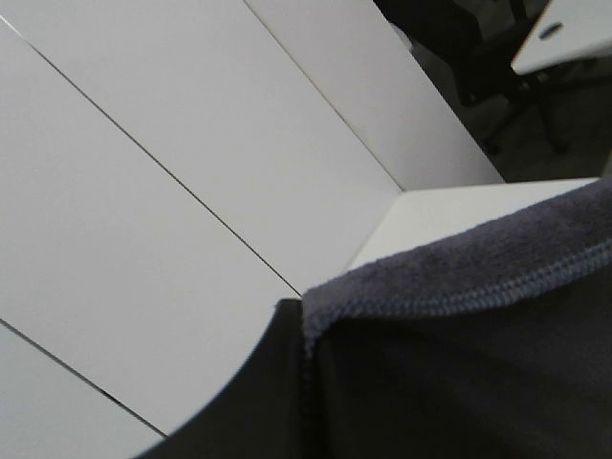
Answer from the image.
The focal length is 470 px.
How far is the surface at x=375, y=362 from where the picture was taken? Round it. Reply in plain English. 3 in or so.
Which is further off, the surface at x=270, y=232 or the surface at x=371, y=43? Reply in plain English. the surface at x=371, y=43
Estimate the depth separation of the surface at x=577, y=128 relative to the surface at x=122, y=184. Round it. Reply in plain English. It's 52 in farther away.
I need to know if the surface at x=295, y=259 is closer than 31 in to the camera. no
Judging from the image, how far is the surface at x=295, y=259 from the surface at x=371, y=43? Round it. Reply in plain English. Around 25 in, point to point.
The surface at x=270, y=232 is how far from the surface at x=375, y=362? Round it. Reply in plain English. They're about 42 in apart.
What's the 3D distance the surface at x=219, y=246 to the surface at x=577, y=128? Round it. Reply in plain English. Around 79 in, point to point.
